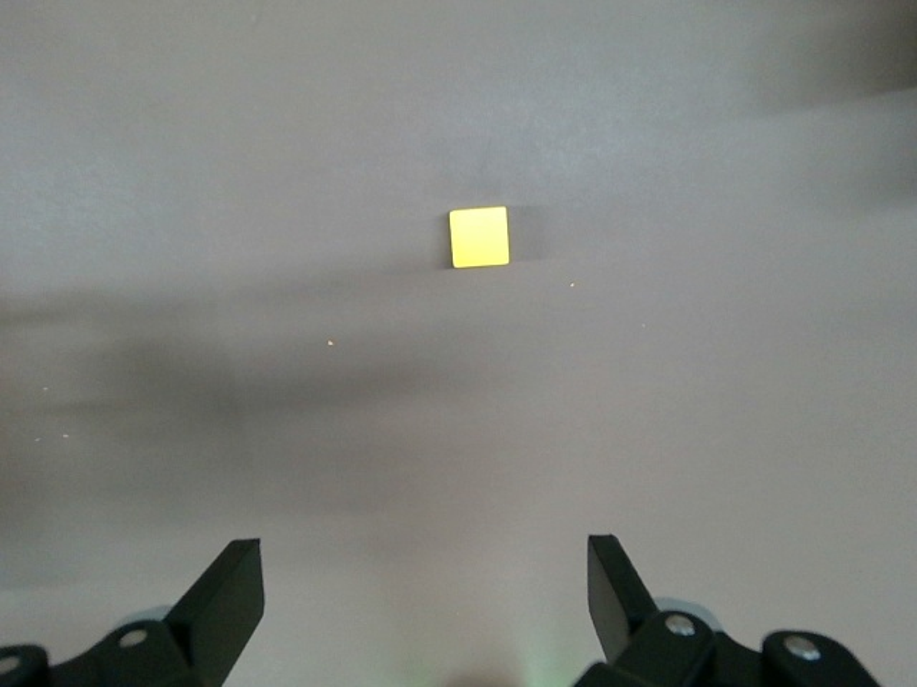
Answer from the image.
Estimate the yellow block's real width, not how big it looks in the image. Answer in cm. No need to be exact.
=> In reality, the yellow block is 5 cm wide.
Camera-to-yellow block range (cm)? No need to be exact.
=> The depth at the yellow block is 49 cm.
